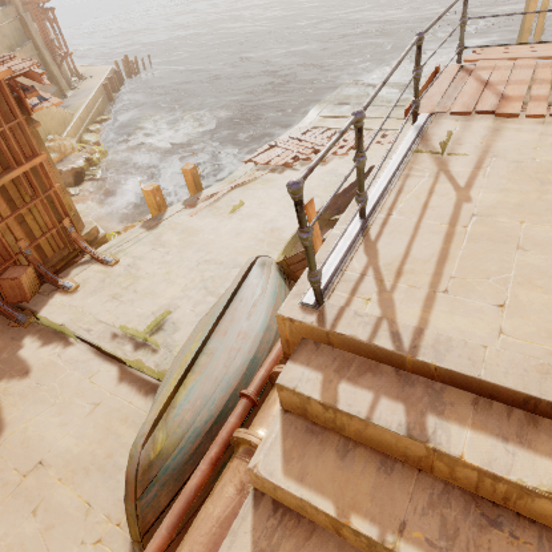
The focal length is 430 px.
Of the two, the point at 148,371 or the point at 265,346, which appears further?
the point at 148,371

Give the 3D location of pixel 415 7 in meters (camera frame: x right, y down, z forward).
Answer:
(12.42, -24.41, 38.86)

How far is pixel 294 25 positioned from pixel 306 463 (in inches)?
1859

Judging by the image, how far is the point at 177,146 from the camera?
22057 mm

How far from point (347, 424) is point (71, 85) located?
33.3 meters

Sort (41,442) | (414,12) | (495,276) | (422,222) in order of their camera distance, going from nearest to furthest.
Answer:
(495,276), (422,222), (41,442), (414,12)

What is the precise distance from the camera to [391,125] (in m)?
18.9

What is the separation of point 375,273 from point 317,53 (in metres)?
34.5

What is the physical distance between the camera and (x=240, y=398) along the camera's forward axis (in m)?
5.65

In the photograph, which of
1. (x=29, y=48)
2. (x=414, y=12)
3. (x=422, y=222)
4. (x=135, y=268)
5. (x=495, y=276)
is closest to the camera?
(x=495, y=276)

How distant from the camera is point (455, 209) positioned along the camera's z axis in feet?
12.5

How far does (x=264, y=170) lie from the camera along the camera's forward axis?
15576 mm

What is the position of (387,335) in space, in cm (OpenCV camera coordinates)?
(70, 37, 288)

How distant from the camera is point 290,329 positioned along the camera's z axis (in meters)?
3.18

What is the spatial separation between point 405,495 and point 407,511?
0.27 ft

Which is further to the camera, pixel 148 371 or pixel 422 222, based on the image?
pixel 148 371

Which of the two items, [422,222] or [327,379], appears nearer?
[327,379]

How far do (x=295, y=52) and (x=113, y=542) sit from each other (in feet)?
120

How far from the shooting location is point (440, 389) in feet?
9.05

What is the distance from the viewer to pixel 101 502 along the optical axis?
549 centimetres

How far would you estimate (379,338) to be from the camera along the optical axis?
2.88 metres

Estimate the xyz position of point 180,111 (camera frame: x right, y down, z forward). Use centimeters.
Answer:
(-670, -1146, 2816)

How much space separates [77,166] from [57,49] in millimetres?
14831
